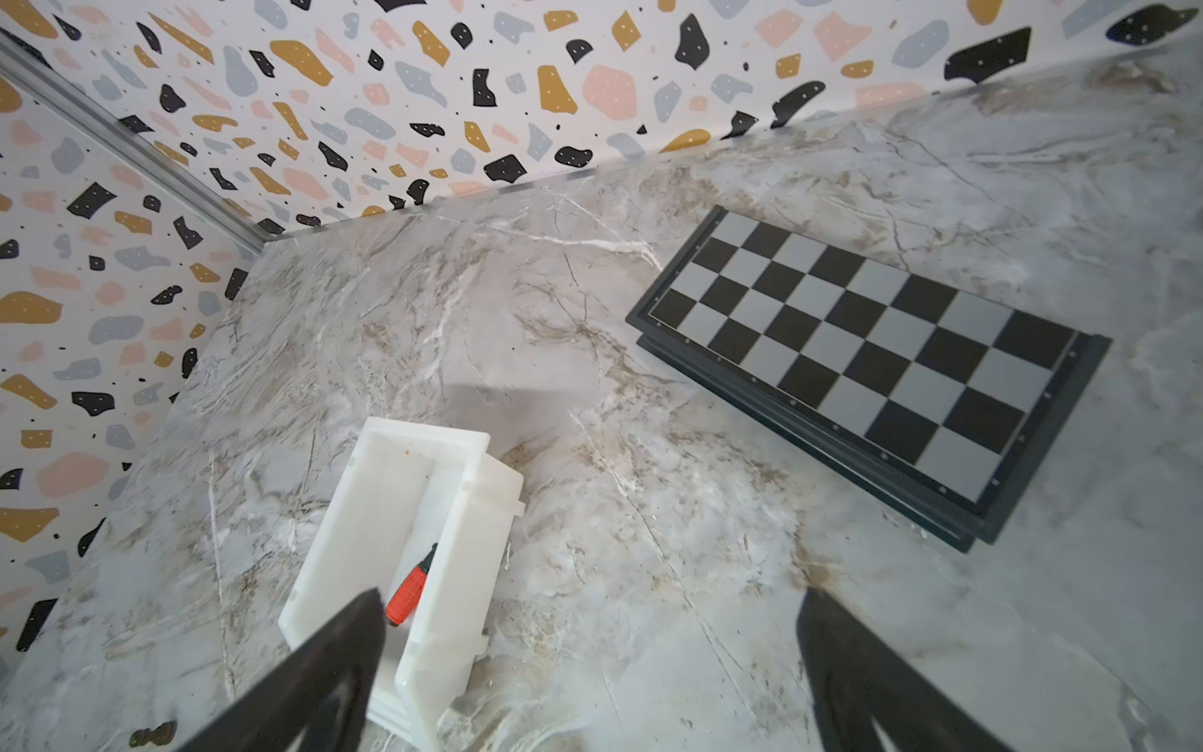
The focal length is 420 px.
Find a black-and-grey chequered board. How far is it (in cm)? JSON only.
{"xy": [925, 369], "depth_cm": 24.8}
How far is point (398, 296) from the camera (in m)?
0.529
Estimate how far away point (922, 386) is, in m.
0.244
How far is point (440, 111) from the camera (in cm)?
50.7
